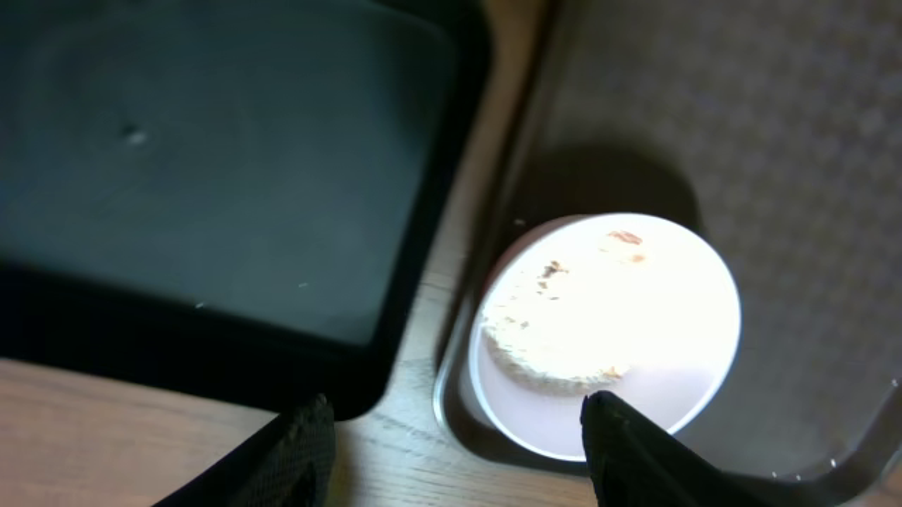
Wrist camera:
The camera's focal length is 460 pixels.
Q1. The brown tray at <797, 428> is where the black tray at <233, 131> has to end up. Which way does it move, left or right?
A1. right

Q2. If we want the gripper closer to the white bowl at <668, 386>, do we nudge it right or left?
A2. right

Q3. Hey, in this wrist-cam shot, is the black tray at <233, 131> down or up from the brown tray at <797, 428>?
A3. up

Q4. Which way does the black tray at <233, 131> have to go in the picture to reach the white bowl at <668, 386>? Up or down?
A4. down

